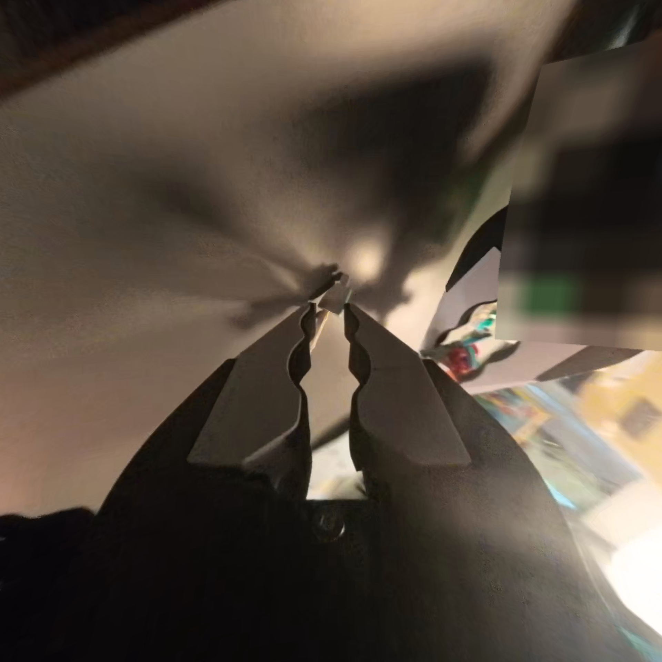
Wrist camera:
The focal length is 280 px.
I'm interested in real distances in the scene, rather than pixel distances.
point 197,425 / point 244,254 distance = 7 cm
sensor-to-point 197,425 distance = 7 cm
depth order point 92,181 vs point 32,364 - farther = Point 32,364
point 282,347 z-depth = 10 cm
